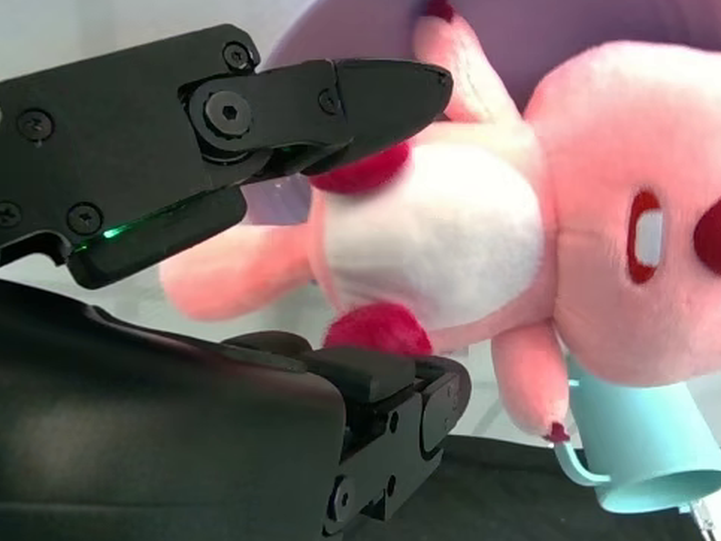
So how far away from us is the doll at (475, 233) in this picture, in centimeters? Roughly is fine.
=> 17cm.
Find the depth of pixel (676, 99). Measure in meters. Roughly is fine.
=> 0.16m.
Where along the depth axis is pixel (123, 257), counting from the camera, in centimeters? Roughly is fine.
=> 8cm.
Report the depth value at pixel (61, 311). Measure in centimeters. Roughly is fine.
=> 6cm.
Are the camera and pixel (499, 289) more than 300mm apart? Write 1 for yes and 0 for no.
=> 0
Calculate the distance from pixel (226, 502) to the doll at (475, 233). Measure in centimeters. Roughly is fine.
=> 12cm.
